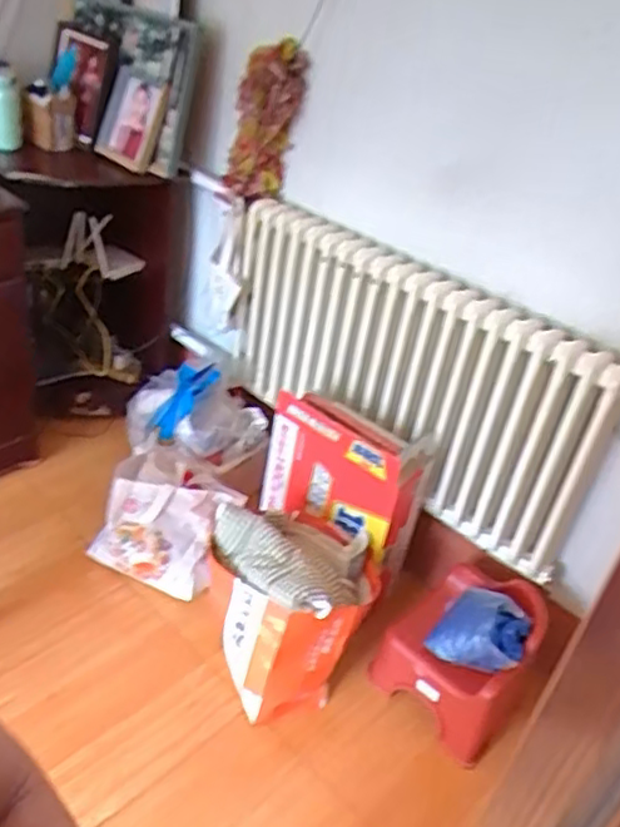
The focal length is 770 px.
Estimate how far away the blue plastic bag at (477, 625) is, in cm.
161.1
